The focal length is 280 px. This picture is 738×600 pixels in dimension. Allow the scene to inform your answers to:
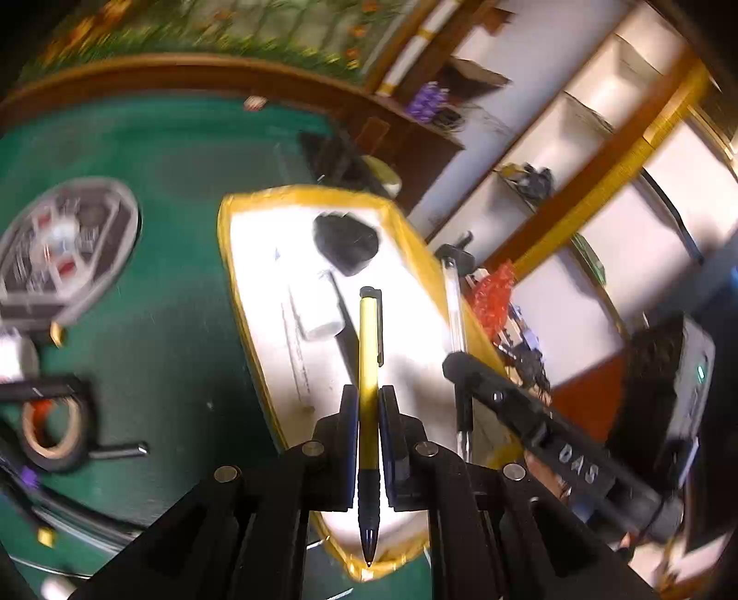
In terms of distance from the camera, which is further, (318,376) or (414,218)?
(414,218)

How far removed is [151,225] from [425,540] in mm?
334

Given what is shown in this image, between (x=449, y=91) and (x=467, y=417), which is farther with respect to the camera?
(x=449, y=91)

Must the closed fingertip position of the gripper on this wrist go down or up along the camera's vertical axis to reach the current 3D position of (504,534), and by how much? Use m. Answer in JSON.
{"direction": "down", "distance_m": 0.017}

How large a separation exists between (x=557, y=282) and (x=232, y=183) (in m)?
1.214

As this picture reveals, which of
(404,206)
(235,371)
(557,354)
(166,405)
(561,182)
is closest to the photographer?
(166,405)

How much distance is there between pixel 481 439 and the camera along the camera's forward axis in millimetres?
226

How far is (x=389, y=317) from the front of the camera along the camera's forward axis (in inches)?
10.54

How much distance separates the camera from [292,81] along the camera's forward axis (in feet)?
2.758

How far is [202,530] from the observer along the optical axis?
4.3 centimetres

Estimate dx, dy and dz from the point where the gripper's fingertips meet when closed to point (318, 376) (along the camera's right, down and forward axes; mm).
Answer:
(-33, 8, 72)

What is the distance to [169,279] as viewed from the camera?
186 mm

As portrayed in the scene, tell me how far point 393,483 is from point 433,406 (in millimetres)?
178

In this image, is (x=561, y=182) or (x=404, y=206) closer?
(x=561, y=182)

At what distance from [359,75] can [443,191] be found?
0.815 meters

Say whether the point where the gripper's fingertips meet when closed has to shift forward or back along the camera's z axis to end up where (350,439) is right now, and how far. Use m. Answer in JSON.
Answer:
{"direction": "back", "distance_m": 0.048}

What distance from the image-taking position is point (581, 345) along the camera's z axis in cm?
94.5

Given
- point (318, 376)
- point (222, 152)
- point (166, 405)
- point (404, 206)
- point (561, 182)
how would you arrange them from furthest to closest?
point (404, 206)
point (561, 182)
point (222, 152)
point (318, 376)
point (166, 405)

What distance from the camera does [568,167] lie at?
0.843 meters

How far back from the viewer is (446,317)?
0.895 feet

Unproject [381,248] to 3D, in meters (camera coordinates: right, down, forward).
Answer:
(0.018, -0.077, 0.305)

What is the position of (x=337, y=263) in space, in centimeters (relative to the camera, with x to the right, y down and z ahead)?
(-2.5, -5.2, 26.3)

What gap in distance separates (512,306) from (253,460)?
1.245 metres

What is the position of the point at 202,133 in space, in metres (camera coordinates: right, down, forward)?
(-0.239, -0.273, 0.300)

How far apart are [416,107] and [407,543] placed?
153.0 centimetres

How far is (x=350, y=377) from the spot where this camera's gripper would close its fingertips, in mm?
84

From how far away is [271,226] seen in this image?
0.799ft
